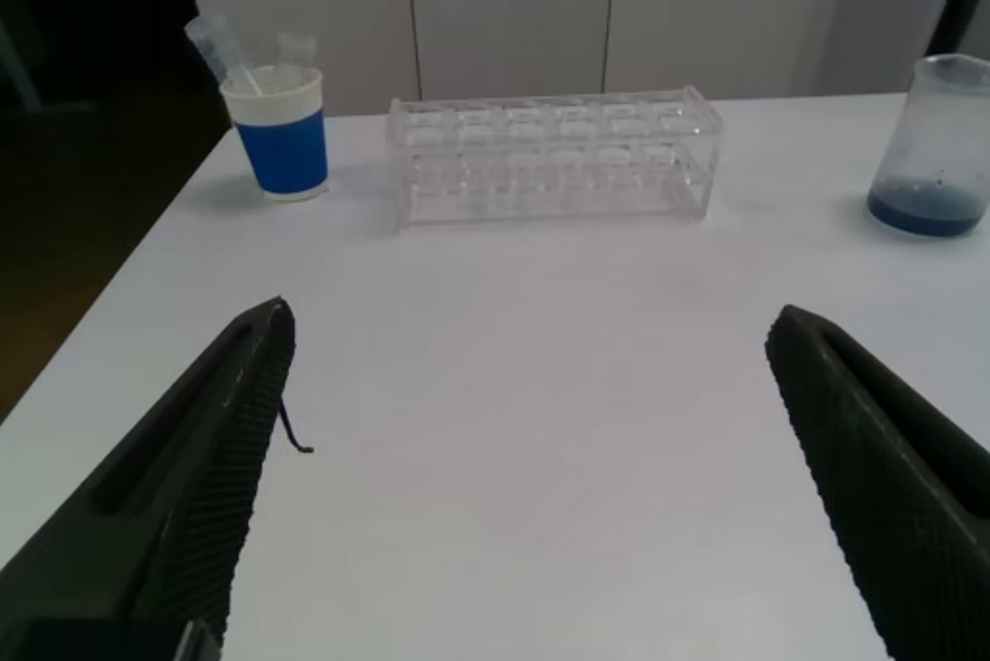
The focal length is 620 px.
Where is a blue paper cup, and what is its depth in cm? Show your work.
Position in the image: (280, 118)
Edges: (270, 65), (279, 198)
Apparent span = √((279 − 270)² + (198 − 65)²) = 133 px
True span ≈ 10.6 cm
Depth = focal length × true span ÷ apparent span = 620 × 10.6 ÷ 133 = 49.4 cm
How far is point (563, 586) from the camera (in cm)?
25.8
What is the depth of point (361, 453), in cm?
31.5
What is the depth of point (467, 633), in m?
0.246
